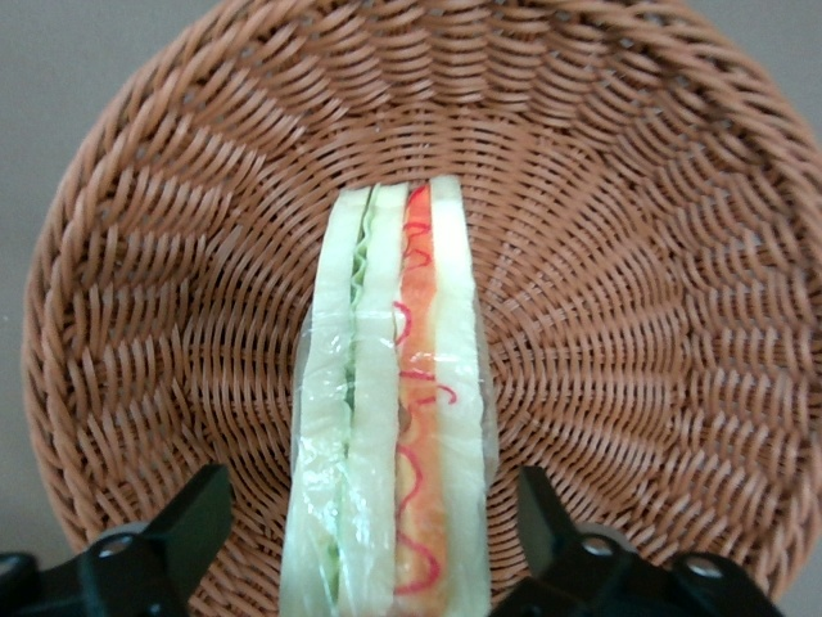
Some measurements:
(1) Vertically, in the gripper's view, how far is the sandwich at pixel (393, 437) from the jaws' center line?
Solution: 2.6cm up
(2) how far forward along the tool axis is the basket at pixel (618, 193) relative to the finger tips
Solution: around 6.2cm
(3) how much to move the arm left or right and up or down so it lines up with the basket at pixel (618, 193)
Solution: 9.9cm to the right, 9.5cm up
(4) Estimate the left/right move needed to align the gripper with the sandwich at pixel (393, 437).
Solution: 0.7cm to the right
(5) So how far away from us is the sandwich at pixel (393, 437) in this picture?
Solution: around 13.0cm
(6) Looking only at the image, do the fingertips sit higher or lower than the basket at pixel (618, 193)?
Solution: lower
